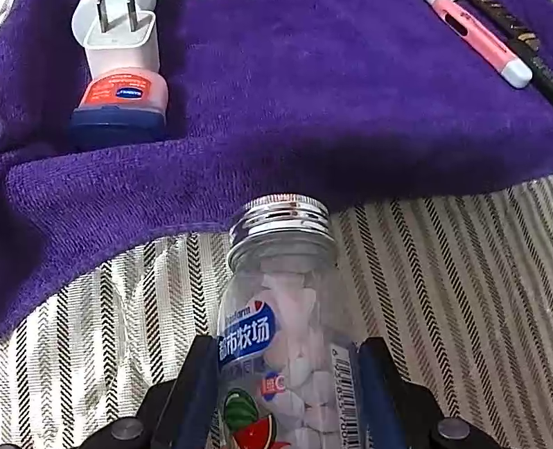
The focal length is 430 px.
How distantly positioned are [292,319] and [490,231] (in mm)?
113

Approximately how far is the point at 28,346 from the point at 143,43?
4.65 inches

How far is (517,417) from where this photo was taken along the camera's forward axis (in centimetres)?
12.7

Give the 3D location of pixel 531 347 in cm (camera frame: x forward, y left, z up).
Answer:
(14.2, -10.1, -4.8)

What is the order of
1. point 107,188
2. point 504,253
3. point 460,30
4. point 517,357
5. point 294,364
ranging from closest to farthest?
point 294,364 < point 107,188 < point 517,357 < point 504,253 < point 460,30

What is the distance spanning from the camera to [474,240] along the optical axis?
16.3 cm

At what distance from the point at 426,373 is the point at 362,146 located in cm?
8.0

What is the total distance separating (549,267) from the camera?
0.530 feet

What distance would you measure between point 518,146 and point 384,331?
9.3 cm

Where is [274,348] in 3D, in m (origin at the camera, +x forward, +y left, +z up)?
(0.095, 0.001, -0.029)

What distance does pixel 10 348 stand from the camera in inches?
4.66

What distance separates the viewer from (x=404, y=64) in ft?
0.670

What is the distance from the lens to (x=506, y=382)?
13.4 centimetres

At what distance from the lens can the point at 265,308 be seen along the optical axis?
0.100m

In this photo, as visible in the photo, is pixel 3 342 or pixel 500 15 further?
pixel 500 15

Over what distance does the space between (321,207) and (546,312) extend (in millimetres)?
113

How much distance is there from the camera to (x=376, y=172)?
0.143 meters

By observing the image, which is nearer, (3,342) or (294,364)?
(294,364)

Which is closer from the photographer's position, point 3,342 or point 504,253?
point 3,342

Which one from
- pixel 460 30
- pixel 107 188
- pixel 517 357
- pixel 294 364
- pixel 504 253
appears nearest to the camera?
pixel 294 364

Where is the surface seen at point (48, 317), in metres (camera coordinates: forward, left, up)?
(0.126, 0.077, -0.030)

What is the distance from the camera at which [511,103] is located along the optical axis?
0.671ft

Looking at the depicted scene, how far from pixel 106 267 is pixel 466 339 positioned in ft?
0.432
